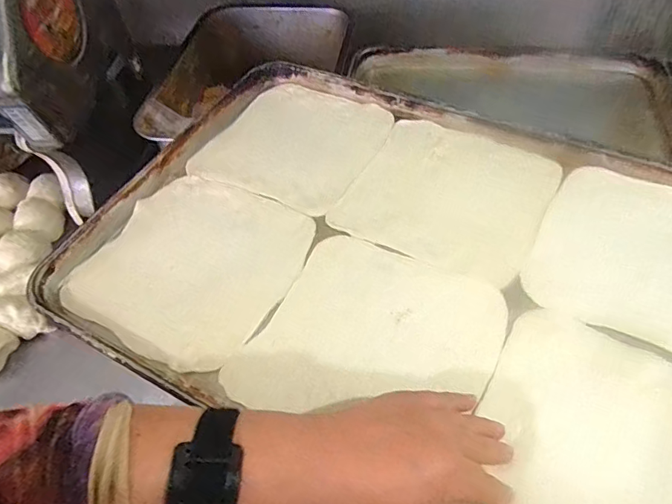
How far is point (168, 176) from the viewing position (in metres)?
0.54

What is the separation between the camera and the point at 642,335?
1.249 ft

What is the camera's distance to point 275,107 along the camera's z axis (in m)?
0.60

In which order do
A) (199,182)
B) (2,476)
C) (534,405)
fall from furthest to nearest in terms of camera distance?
1. (199,182)
2. (534,405)
3. (2,476)

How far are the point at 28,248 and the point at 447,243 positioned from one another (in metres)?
0.58

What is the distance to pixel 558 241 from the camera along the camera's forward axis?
0.44 m

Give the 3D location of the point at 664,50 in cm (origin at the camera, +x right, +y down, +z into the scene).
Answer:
(63.1, -38.7, 90.6)

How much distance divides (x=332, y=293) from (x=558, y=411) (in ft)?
0.66

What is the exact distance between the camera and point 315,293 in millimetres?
430

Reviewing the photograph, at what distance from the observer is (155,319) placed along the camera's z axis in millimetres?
439

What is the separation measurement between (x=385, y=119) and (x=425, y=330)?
28.5cm

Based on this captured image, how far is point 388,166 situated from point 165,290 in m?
0.26

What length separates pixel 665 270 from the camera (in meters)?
0.41

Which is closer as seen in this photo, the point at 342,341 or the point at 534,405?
the point at 534,405

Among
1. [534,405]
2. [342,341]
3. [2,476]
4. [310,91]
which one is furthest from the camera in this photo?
[310,91]

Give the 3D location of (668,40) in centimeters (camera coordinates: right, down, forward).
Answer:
(62.9, -40.0, 89.3)

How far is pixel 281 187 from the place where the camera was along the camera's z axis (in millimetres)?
517

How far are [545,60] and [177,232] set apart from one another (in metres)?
0.54

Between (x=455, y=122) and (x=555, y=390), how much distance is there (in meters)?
0.31

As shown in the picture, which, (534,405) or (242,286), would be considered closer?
(534,405)

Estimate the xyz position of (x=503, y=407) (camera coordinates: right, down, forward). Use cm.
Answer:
(12.5, 11.6, 35.5)

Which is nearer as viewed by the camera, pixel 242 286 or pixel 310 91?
pixel 242 286

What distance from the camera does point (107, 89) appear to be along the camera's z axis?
27.49 inches
